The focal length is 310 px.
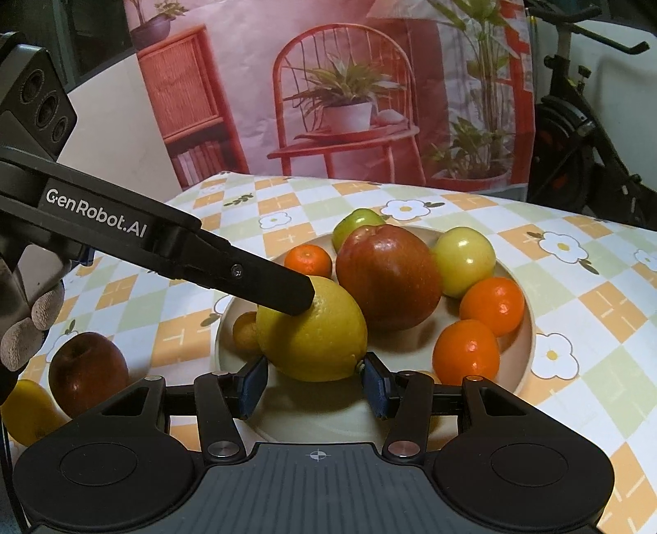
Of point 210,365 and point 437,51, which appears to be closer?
point 210,365

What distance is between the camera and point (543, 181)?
0.93 meters

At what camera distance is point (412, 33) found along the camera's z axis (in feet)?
2.02

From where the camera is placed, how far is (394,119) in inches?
30.77

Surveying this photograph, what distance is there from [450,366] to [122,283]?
1.183ft

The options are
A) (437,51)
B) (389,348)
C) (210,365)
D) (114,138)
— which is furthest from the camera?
(114,138)

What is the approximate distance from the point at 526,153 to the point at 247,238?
1106mm

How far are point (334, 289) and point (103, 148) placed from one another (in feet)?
4.21

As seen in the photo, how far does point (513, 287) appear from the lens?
150 millimetres

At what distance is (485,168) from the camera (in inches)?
35.40

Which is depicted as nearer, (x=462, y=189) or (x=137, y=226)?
(x=137, y=226)

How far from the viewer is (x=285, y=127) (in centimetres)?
76.2

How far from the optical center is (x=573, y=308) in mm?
167

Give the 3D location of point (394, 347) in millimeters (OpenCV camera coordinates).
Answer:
(48, 36, 179)

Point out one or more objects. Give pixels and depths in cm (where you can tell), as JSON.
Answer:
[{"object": "dark red apple", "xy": [88, 370], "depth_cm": 14.8}, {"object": "printed backdrop", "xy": [329, 90], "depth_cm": 71.3}, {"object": "big red apple", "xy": [388, 277], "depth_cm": 15.9}, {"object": "beige plate", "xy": [528, 329], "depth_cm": 13.8}, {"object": "yellow lemon", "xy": [312, 333], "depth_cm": 12.2}, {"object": "yellow fruit", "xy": [29, 411]}]

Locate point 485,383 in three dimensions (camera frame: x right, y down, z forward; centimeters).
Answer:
(5.3, 3.0, 8.2)

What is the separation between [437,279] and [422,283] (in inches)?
0.48

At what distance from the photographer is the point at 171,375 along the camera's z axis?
0.20 metres
